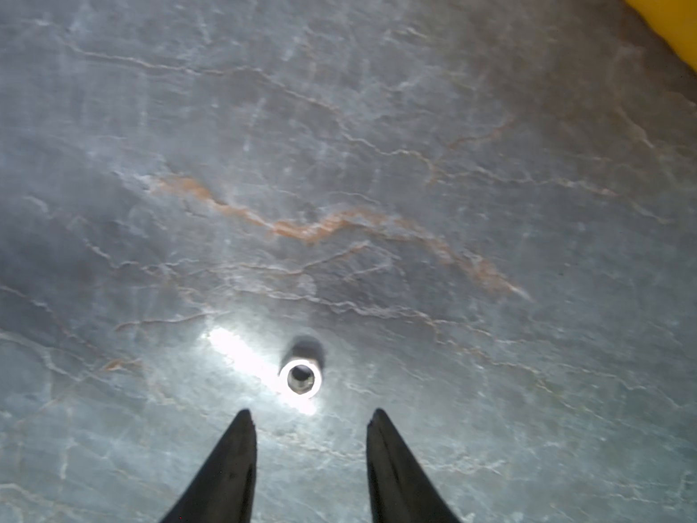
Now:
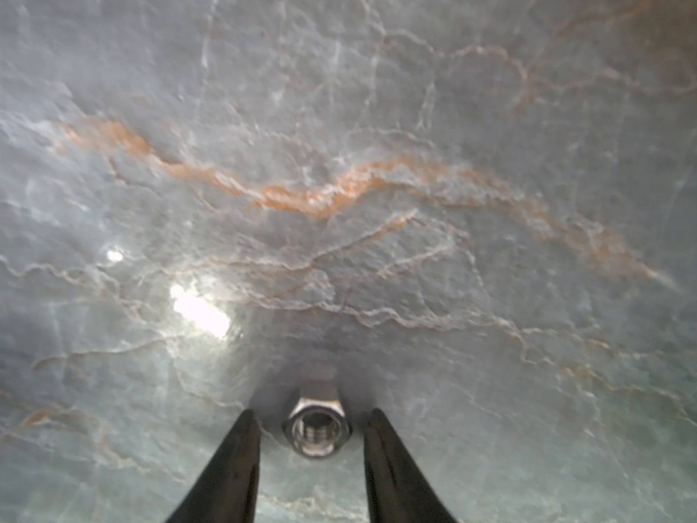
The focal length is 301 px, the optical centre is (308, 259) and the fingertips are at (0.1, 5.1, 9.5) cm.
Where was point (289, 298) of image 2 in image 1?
[287, 292]
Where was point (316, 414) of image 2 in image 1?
[301, 370]
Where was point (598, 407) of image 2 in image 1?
[486, 376]
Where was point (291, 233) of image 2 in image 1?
[291, 251]
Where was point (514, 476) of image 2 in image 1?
[432, 423]
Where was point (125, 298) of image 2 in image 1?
[182, 286]
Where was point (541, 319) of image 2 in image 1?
[446, 314]
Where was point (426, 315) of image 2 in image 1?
[374, 307]
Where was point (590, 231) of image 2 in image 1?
[474, 260]
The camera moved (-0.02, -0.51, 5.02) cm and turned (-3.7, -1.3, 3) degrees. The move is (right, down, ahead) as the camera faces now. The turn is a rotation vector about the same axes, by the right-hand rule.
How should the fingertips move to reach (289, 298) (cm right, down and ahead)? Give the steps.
Same point in image 1: (287, 292)
Lens distortion: small
With the camera's turn undone = (287, 292) rotated by (3.7, 1.3, -3) degrees = (295, 273)
Disparity in y = 273 - 298 = -25 px
Pixels from centre = 273 - 259 = 14 px
Depth = (focal length * move down - pixels from centre * move ahead) / disparity = (301 * (-0.51) - 14 * 5.02) / (-25) = (-153.51 - 70.28) / (-25) = -223.79 / (-25) = 9.0 cm
Right of the camera = (x - centre x) * depth / focal length = (289 - 308) * 9.0 / 301 = -0.6 cm
Down from the camera = (y - centre y) * depth / focal length = (298 - 259) * 9.0 / 301 = 1.2 cm
From the fingertips = (right, down, depth) - fingertips = (-0.6, 1.2, 9.0) - (0.1, 5.1, 9.5) = (-0.7, -3.9, -0.5) cm
Between the fingers? no
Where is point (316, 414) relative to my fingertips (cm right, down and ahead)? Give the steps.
Same point in image 1: (301, 370)
Lens distortion: small
With the camera's turn undone = (301, 370) rotated by (3.7, 1.3, -3) degrees = (313, 348)
Disparity in y = 348 - 414 = -66 px
Pixels from centre = 348 - 259 = 89 px
Depth = (focal length * move down - pixels from centre * move ahead) / disparity = (301 * (-0.51) - 89 * 5.02) / (-66) = (-153.51 - 446.78) / (-66) = -600.29 / (-66) = 9.1 cm
Right of the camera ≈ 0.2 cm
Down from the camera ≈ 4.4 cm
From the fingertips = (right, down, depth) - fingertips = (0.2, 4.4, 9.1) - (0.1, 5.1, 9.5) = (0.1, -0.7, -0.4) cm
Between the fingers? yes
